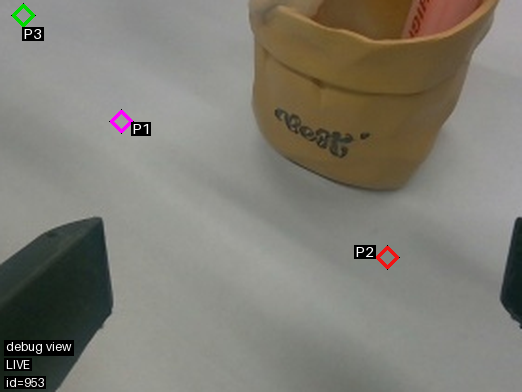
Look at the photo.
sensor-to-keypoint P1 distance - 8 in.
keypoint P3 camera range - 11 in.
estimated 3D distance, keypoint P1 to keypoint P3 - 5 in.
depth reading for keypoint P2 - 6 in.
